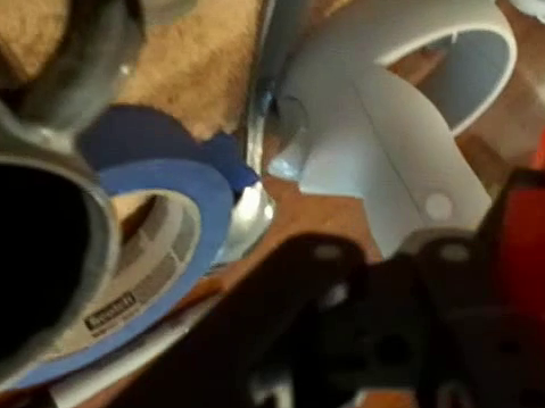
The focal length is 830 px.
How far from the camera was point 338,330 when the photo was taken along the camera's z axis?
121mm

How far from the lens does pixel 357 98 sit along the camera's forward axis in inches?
10.77

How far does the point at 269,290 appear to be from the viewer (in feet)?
0.386

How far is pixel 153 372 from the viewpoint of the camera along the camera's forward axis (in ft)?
0.333

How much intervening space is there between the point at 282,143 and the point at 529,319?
0.198 metres

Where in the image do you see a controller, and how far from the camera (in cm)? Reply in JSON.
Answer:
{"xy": [389, 153], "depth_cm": 27.2}

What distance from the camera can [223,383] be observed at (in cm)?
9.9

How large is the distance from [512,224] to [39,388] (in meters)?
0.283

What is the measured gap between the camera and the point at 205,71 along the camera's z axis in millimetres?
279

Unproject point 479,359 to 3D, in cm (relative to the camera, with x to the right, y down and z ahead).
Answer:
(2.3, 1.7, 9.1)

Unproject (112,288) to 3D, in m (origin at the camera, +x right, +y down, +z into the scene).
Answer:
(-0.058, 0.030, 0.322)

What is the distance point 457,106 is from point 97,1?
226mm

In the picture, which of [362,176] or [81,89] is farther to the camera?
[362,176]

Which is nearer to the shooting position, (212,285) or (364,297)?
(364,297)

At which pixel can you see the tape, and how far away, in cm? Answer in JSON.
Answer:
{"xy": [151, 285], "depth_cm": 31.7}

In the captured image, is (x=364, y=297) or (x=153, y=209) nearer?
(x=364, y=297)

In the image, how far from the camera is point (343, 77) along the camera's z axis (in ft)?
0.901

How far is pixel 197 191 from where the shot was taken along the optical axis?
284 mm
